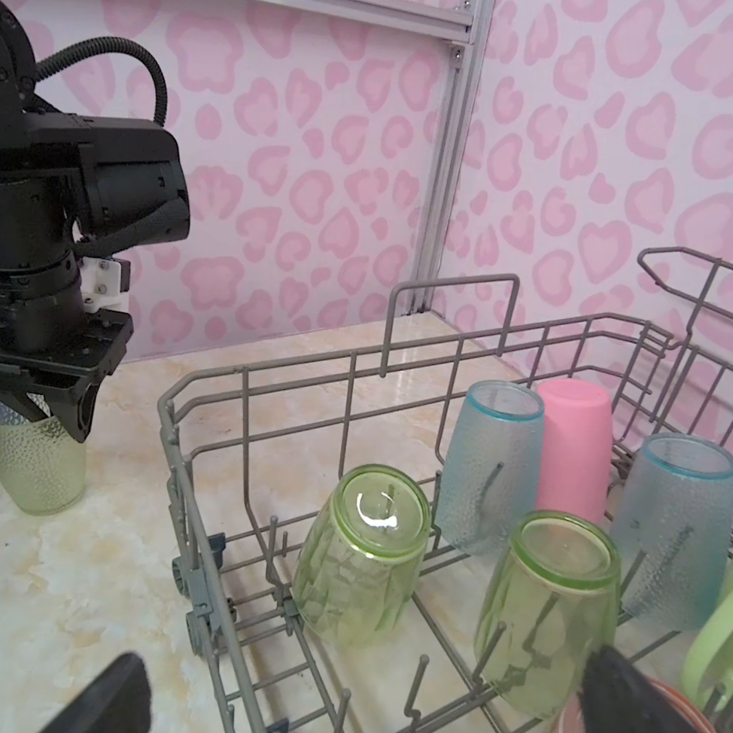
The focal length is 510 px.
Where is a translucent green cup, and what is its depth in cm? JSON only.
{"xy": [554, 594], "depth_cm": 28.0}
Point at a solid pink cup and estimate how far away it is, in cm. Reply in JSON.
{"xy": [579, 402], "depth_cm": 40.6}
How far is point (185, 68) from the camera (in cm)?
58.6
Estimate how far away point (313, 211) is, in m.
0.761
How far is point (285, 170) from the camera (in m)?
0.709
